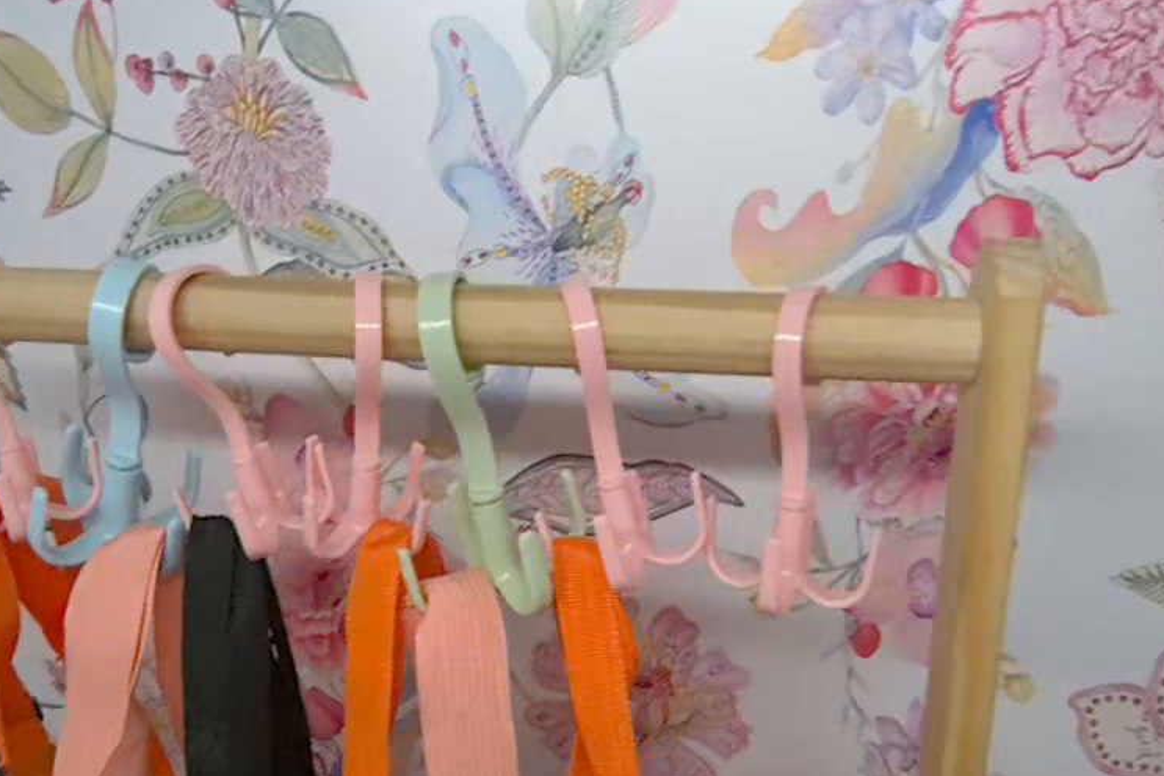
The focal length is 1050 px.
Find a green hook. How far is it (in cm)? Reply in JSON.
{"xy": [517, 562], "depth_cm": 42.8}
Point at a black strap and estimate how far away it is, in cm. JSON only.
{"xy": [246, 725], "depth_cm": 43.9}
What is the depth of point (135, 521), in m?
0.47
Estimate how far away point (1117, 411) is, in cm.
59.2
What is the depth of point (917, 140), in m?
0.57
